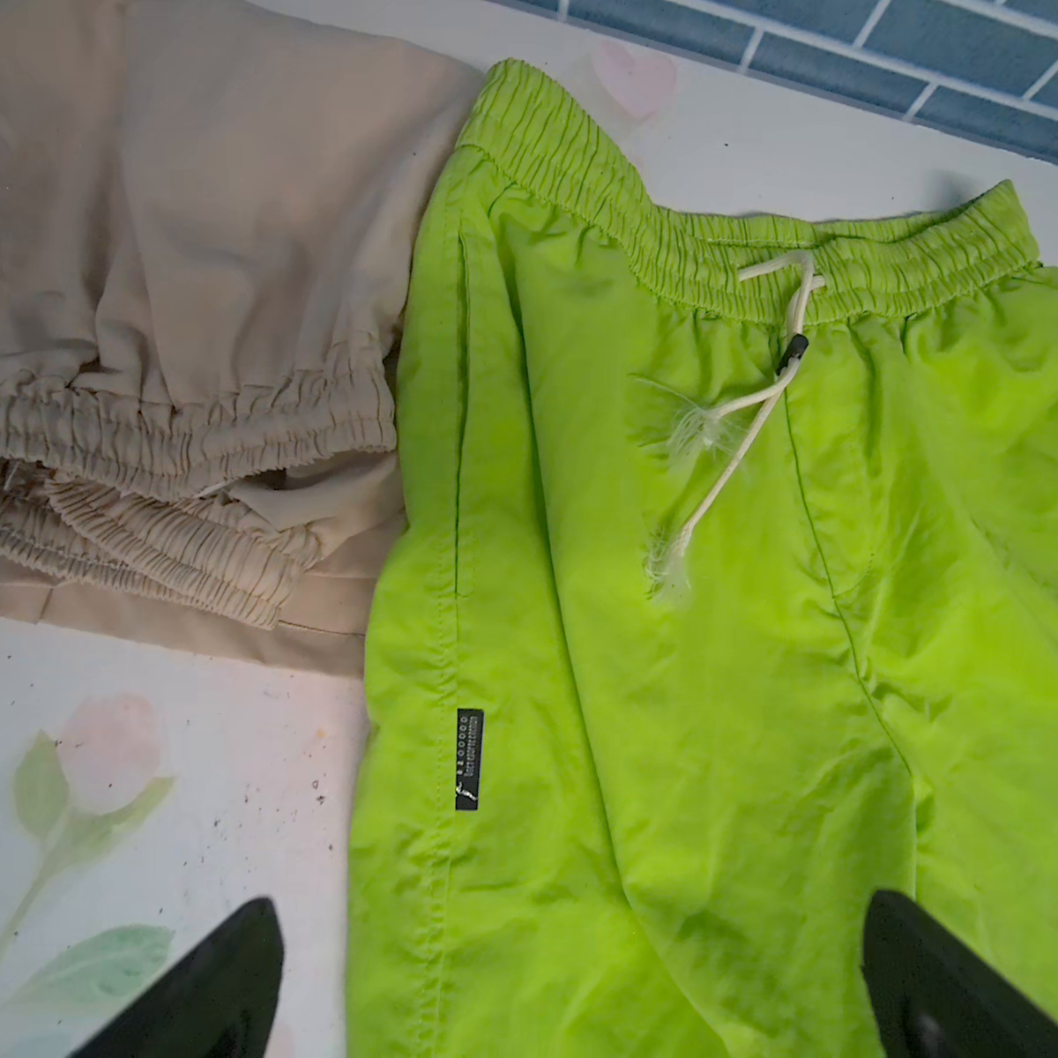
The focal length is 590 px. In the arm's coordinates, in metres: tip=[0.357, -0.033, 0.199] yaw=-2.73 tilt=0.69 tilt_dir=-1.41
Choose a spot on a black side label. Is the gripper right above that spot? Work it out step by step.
Black side label: at (470, 761)
Where the gripper would land: (486, 782)
Gap right in the image ≈ -0.008 m
Gap up in the image ≈ 0.008 m
Image right, in the arm's axes = (cos(yaw), sin(yaw)) = (cos(-2.73), sin(-2.73)) = (-0.916, -0.400)
Image up, in the arm's axes = (-sin(yaw), cos(yaw)) = (0.400, -0.916)
Move = gap right × image right + gap up × image up = -0.008 × (-0.916, -0.400) + 0.008 × (0.400, -0.916) = (0.011, -0.004) m
Goal = tip + move = (0.357, -0.033) + (0.011, -0.004) = (0.368, -0.037) m
Length of the move = √(0.011² + (-0.004)²) = 0.012 m
Lined up (within 0.02 m)? 0.012 < 0.02, so yes
